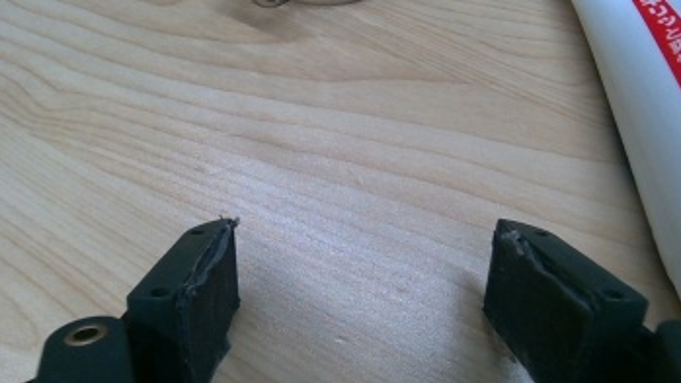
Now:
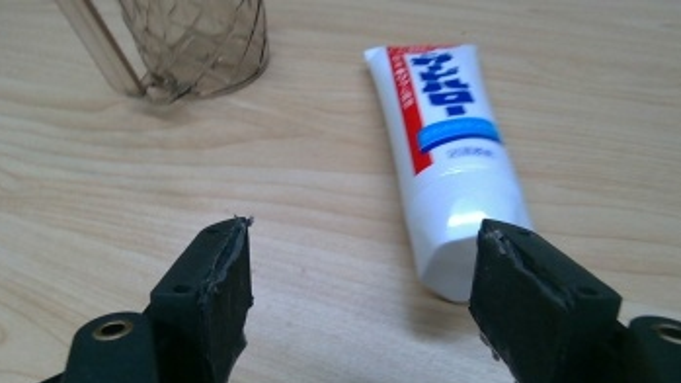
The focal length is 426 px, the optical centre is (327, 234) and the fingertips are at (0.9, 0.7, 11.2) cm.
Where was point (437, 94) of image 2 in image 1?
out of view
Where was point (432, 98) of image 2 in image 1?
out of view
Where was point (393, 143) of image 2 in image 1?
[633, 116]
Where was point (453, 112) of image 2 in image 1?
out of view
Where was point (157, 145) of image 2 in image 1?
[253, 67]
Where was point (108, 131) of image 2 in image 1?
[183, 37]
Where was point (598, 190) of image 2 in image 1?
out of view
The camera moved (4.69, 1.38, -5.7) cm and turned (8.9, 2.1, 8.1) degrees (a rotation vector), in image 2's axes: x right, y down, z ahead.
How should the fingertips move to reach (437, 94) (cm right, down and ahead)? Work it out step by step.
Same point in image 1: out of view, so can't triangulate
Depth ~ 17.0 cm
Right of the camera = (x - centre x) * depth / focal length = (437 - 327) * 17.0 / 426 = 4.4 cm
Down from the camera = (y - centre y) * depth / focal length = (94 - 234) * 17.0 / 426 = -5.6 cm
Offset = (right, down, depth) - fingertips = (4.4, -5.6, 17.0) - (0.9, 0.7, 11.2) = (3.5, -6.3, 5.8) cm
Would closing now pinch that exact spot? no
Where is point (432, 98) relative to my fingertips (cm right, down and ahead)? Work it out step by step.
Same point in image 1: out of view, so can't triangulate
Depth ~ 16.8 cm
Right of the camera = (x - centre x) * depth / focal length = (432 - 327) * 16.8 / 426 = 4.1 cm
Down from the camera = (y - centre y) * depth / focal length = (98 - 234) * 16.8 / 426 = -5.4 cm
Offset = (right, down, depth) - fingertips = (4.1, -5.4, 16.8) - (0.9, 0.7, 11.2) = (3.2, -6.1, 5.6) cm
Would closing now pinch that exact spot? no
